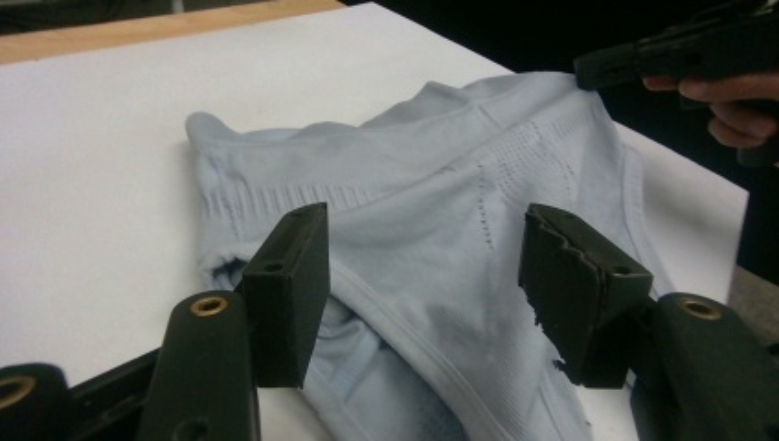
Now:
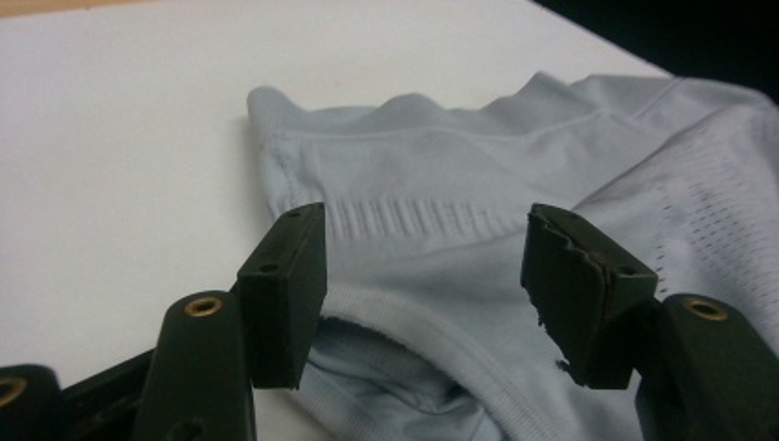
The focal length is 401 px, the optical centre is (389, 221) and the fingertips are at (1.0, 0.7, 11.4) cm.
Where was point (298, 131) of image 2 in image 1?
[227, 141]
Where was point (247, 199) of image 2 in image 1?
[186, 203]
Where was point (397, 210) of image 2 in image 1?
[301, 193]
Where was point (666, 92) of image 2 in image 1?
[525, 84]
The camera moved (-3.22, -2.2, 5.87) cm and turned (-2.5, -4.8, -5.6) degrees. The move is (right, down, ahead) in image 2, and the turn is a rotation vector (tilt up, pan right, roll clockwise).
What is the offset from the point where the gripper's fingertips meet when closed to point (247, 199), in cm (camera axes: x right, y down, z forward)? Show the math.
Match in image 1: (186, 203)
Lens distortion: small
Corrected for the turn = (186, 203) rotated by (2.5, 4.8, 5.6) degrees = (229, 169)
Disparity in y = 169 - 199 = -30 px
Pixels from centre = 169 - 221 = -52 px
Depth = (focal length * move down - pixels from centre * move ahead) / disparity = (401 * (-2.2) - (-52) * 5.87) / (-30) = (-882.2 - (-305.24)) / (-30) = -576.96 / (-30) = 19.2 cm
Right of the camera = (x - centre x) * depth / focal length = (247 - 389) * 19.2 / 401 = -6.8 cm
Down from the camera = (y - centre y) * depth / focal length = (199 - 221) * 19.2 / 401 = -1.1 cm
From the fingertips = (right, down, depth) - fingertips = (-6.8, -1.1, 19.2) - (1.0, 0.7, 11.4) = (-7.8, -1.8, 7.8) cm
Is that point where the fingertips would close? no
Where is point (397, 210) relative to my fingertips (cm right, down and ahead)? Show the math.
Match in image 1: (301, 193)
Lens distortion: small
Corrected for the turn = (301, 193) rotated by (2.5, 4.8, 5.6) degrees = (339, 169)
Disparity in x = 339 - 397 = -58 px
Pixels from centre = 339 - 389 = -50 px
Depth = (focal length * move right - pixels from centre * move ahead) / disparity = (401 * (-3.22) - (-50) * 5.87) / (-58) = (-1291.22 - (-293.5)) / (-58) = -997.72 / (-58) = 17.2 cm
Right of the camera = (x - centre x) * depth / focal length = (397 - 389) * 17.2 / 401 = 0.3 cm
Down from the camera = (y - centre y) * depth / focal length = (210 - 221) * 17.2 / 401 = -0.5 cm
From the fingertips = (right, down, depth) - fingertips = (0.3, -0.5, 17.2) - (1.0, 0.7, 11.4) = (-0.7, -1.2, 5.8) cm
Is that point where the fingertips would close? no
